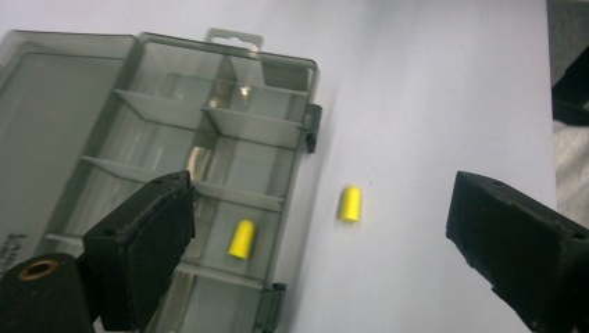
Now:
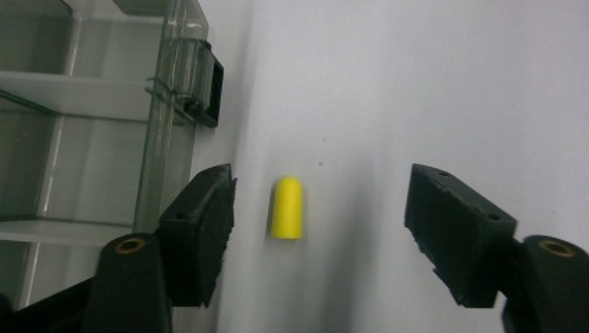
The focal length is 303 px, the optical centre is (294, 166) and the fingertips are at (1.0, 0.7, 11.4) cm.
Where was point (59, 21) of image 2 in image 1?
[226, 84]
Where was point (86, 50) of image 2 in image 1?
[240, 102]
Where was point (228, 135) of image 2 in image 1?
[317, 159]
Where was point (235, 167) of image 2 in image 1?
[320, 178]
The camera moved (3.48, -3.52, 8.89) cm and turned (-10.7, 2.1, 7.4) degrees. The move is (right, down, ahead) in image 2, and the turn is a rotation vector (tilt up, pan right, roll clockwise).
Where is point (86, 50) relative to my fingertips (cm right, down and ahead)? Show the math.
In image 1: (240, 102)
Lens distortion: small
Corrected for the turn = (240, 102) rotated by (10.7, -2.1, -7.4) degrees = (213, 48)
Parallax in x = 213 - 86 = 127 px
Pixels from centre = 213 - 294 = -81 px
Depth = (focal length · move right - pixels from centre · move ahead) / parallax = (303 · 3.48 - (-81) · 8.89) / 127 = (1054.44 - (-720.09)) / 127 = 1774.53 / 127 = 14.0 cm
Right of the camera ≈ -9.8 cm
Down from the camera ≈ -5.4 cm
Offset = (right, down, depth) - fingertips = (-9.8, -5.4, 14.0) - (1.0, 0.7, 11.4) = (-10.8, -6.1, 2.6) cm
Between the fingers? no
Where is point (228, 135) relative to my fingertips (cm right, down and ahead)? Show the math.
In image 1: (317, 159)
Lens distortion: small
Corrected for the turn = (317, 159) rotated by (10.7, -2.1, -7.4) degrees = (301, 99)
Parallax in x = 301 - 228 = 73 px
Pixels from centre = 301 - 294 = 7 px
Depth = (focal length · move right - pixels from centre · move ahead) / parallax = (303 · 3.48 - 7 · 8.89) / 73 = (1054.44 - 62.23) / 73 = 992.21 / 73 = 13.6 cm
Right of the camera = (x - centre x) · depth / focal length = (228 - 294) · 13.6 / 303 = -3.0 cm
Down from the camera = (y - centre y) · depth / focal length = (135 - 166) · 13.6 / 303 = -1.4 cm
Offset = (right, down, depth) - fingertips = (-3.0, -1.4, 13.6) - (1.0, 0.7, 11.4) = (-4.0, -2.1, 2.2) cm
Between the fingers? no
